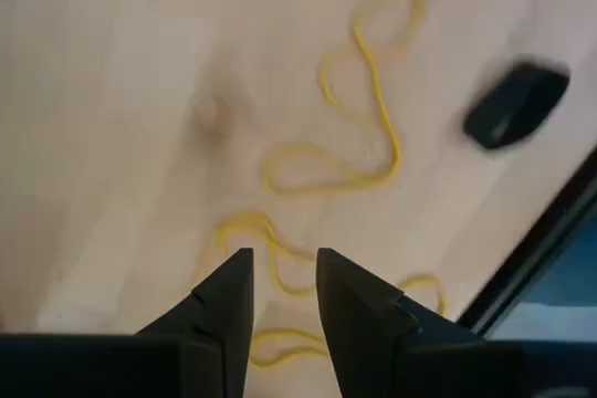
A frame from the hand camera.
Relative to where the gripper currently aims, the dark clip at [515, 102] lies 128 mm right and 41 mm up.
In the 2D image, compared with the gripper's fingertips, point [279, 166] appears higher.
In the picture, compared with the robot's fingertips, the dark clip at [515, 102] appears higher.
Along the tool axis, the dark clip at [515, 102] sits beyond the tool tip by 97 mm.
